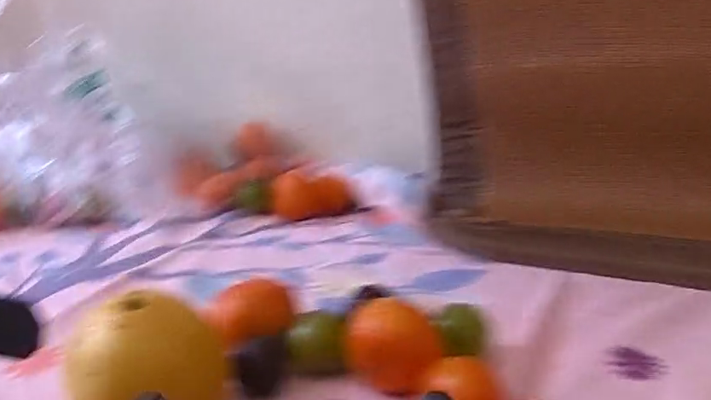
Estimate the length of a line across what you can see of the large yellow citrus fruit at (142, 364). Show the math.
True size ≈ 6.1 cm
Edge pixels: (65, 351), (226, 379)
Apparent size = √((226 - 65)² + (379 - 351)²) = 163 px
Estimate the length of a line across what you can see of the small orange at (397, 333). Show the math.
True size ≈ 3.5 cm
Edge pixels: (365, 380), (415, 308)
Apparent size = √((415 - 365)² + (380 - 308)²) = 88 px
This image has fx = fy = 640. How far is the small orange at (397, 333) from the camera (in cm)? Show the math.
Distance from the camera = focal length · true size / apparent size = 640 · 3.5 / 88 = 25.5 cm
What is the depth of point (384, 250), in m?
0.413
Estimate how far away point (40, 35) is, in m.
0.520
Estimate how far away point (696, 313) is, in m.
0.287
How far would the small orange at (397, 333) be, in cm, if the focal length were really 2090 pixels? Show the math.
Distance from the camera = focal length · true size / apparent size = 2090 · 3.5 / 88 = 83.1 cm
